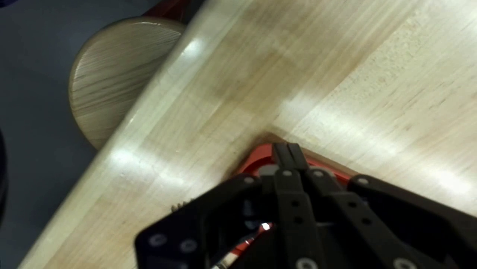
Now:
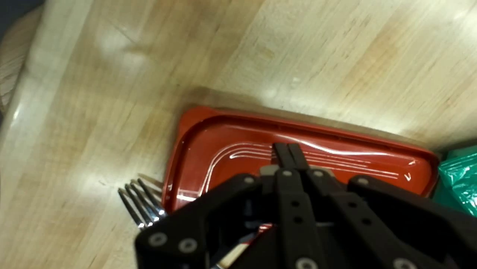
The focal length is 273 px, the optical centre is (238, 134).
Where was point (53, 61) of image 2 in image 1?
[143, 124]
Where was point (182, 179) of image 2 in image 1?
hidden
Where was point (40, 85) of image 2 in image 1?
[130, 138]
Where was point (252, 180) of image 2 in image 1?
on the gripper
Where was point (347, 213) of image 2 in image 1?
on the gripper
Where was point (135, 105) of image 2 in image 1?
[196, 162]
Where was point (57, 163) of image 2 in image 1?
[127, 192]
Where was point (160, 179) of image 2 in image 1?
hidden
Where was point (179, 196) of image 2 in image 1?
hidden
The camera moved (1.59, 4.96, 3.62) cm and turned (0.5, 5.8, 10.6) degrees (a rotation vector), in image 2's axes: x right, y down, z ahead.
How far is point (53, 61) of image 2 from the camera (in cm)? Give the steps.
Same point in image 1: (143, 124)
Lens distortion: small
Corrected for the turn = (143, 124) rotated by (-0.5, -5.8, -10.6) degrees = (111, 147)
Shift in y = 147 - 61 = 86 px
Pixels from centre = 147 - 134 = 13 px
Depth = (focal length * move down - pixels from centre * move ahead) / shift = (273 * 4.96 - 13 * 3.62) / 86 = (1354.08 - 47.06) / 86 = 1307.02 / 86 = 15.2 cm
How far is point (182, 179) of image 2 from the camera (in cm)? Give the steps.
Same point in image 1: hidden, so can't triangulate
Estimated depth ~ 19.9 cm
